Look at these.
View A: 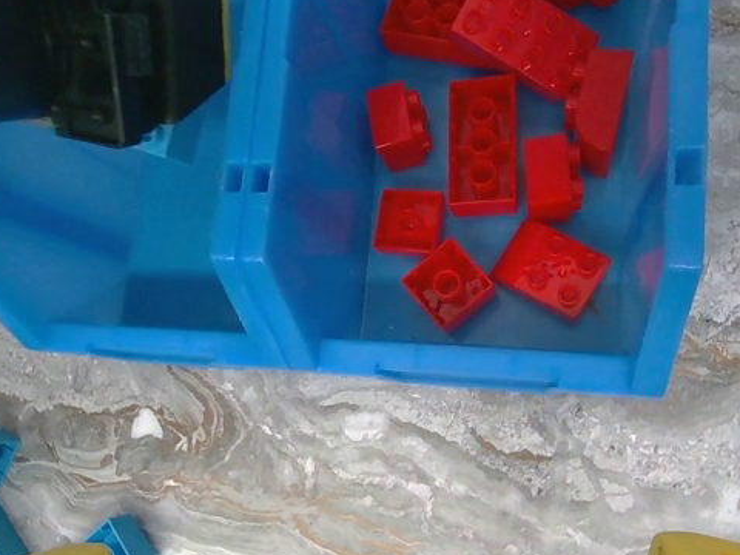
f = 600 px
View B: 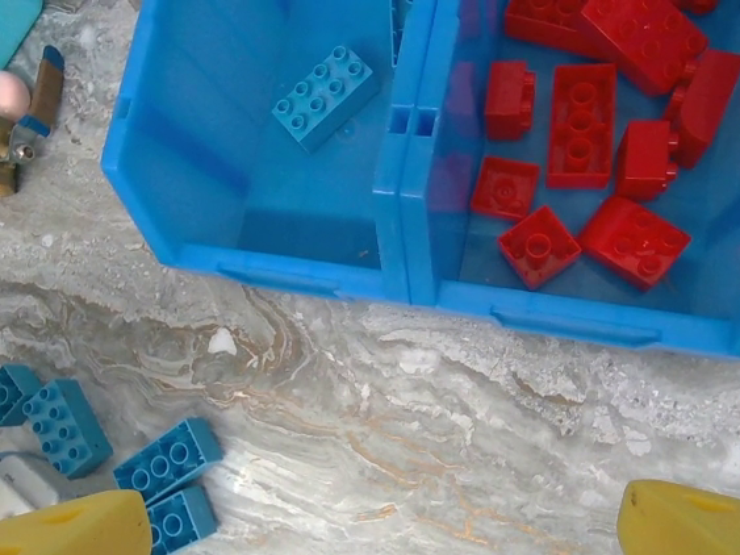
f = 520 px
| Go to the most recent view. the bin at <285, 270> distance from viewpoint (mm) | 273 |
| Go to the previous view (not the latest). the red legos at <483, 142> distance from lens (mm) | 293 |
